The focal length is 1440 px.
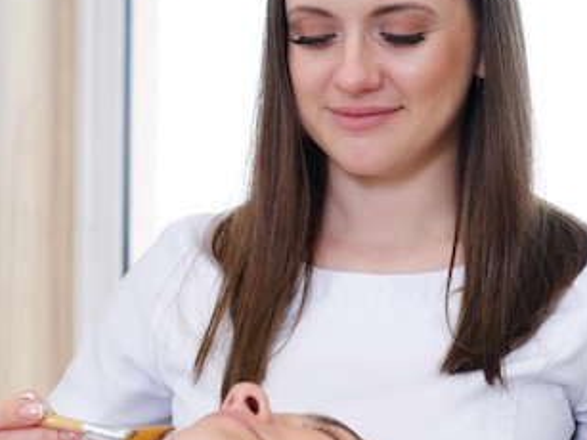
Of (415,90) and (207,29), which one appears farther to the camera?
(207,29)

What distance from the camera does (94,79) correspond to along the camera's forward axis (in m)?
2.35

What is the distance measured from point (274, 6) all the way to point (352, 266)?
0.30 metres

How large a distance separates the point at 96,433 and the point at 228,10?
1208 millimetres

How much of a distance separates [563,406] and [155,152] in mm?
1068

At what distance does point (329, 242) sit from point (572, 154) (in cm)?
66

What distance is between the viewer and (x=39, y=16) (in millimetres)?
2294

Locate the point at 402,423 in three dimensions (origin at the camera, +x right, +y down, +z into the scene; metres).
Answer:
(0.11, 0.21, 1.45)

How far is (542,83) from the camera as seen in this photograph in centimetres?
218

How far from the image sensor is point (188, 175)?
237 centimetres

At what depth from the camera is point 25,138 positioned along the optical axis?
2.28m

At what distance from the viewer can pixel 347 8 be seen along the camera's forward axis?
1.47 m

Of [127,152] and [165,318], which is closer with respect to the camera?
[165,318]

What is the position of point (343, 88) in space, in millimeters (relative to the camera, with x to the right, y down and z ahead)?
(50, -133, 1459)

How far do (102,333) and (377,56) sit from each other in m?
0.47

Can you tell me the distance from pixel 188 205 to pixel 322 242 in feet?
2.51

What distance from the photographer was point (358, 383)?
4.90ft

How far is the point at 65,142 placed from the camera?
2304mm

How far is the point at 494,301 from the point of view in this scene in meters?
1.49

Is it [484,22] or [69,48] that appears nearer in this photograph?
[484,22]

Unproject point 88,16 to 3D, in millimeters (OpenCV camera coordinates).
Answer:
(-331, -330, 2336)
